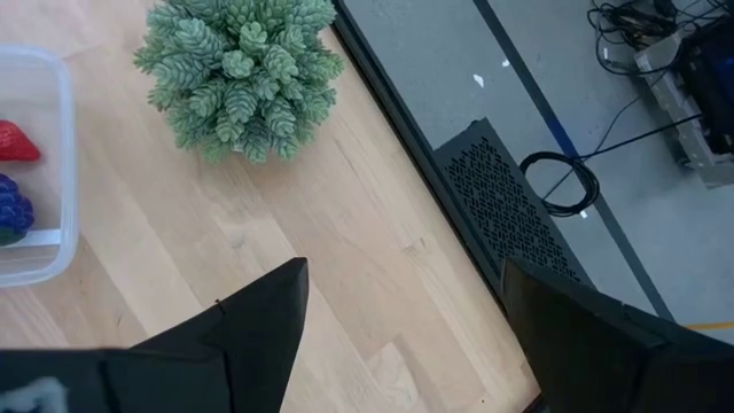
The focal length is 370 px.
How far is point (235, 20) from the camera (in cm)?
24.3
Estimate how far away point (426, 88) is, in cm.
143.1
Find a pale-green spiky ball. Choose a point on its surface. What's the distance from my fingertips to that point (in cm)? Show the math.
Where the fingertips would meet: at (405, 272), depth ≈ 10.9 cm
Pale-green spiky ball: at (235, 56), depth ≈ 23.2 cm
Ahead = object depth - fingertip depth = 23.2 - 10.9 = 12.3 cm
Right of the fingertips ≈ -9.4 cm
Down from the fingertips ≈ -11.4 cm
Total distance = √(ahead² + right² + down²) = √(12.3² + (-9.4)² + (-11.4)²) = 19.2 cm
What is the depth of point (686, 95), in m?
1.694
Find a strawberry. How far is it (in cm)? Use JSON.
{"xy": [18, 149], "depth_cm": 28.6}
